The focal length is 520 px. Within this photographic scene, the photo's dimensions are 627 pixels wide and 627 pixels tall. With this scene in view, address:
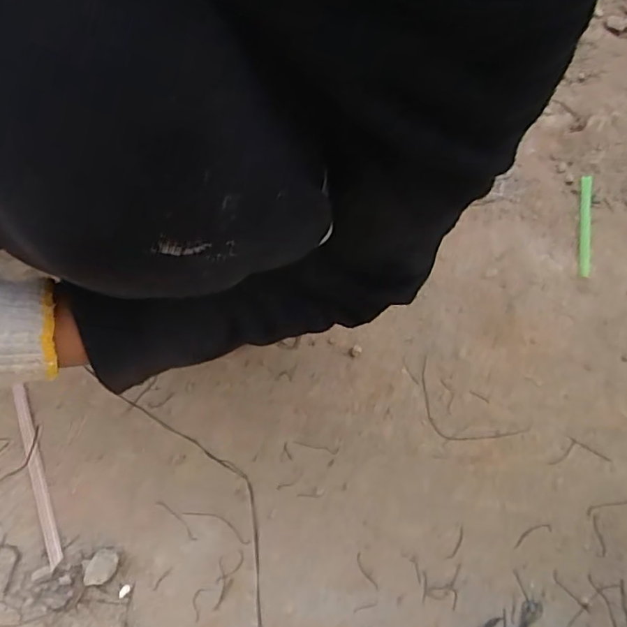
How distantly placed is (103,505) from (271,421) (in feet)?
0.475

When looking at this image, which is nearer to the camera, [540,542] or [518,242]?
[540,542]

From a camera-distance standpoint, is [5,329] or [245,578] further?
[245,578]

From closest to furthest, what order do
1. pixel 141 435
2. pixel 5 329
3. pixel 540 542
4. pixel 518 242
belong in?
pixel 5 329 < pixel 540 542 < pixel 141 435 < pixel 518 242

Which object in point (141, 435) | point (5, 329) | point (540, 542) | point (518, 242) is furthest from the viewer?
point (518, 242)

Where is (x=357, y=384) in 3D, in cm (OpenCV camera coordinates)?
(3.7, 6.0, 43.7)

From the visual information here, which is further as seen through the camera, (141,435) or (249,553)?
(141,435)

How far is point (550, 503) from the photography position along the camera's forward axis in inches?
14.77

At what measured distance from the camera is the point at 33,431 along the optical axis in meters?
0.425

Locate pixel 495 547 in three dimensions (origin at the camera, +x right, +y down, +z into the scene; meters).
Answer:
(0.129, 0.165, 0.366)

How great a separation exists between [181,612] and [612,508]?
0.314 metres

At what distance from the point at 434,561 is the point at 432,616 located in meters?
0.034

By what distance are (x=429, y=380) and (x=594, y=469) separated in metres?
0.136

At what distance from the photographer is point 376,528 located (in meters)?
0.378

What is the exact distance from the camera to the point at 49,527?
1.300 ft

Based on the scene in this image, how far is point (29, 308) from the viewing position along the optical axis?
241 mm

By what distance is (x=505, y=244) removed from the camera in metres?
0.497

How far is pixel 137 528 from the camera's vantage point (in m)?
0.392

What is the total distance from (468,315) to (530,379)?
7.5 centimetres

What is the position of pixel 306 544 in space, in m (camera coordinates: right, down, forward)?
(-0.005, 0.168, 0.375)

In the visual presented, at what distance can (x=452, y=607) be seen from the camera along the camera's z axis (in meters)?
0.349

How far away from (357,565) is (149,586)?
0.150 meters

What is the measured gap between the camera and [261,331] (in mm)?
302
